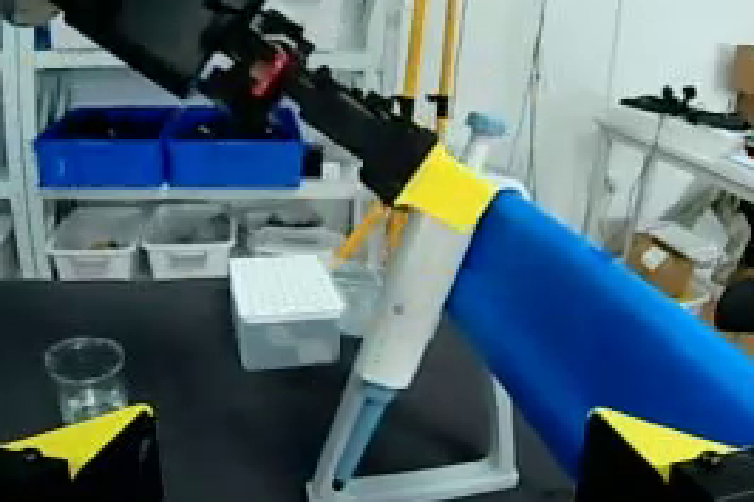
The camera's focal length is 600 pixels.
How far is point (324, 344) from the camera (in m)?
0.590
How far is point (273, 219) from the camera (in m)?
2.311
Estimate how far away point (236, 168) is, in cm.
177.5
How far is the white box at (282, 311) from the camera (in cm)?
59.5
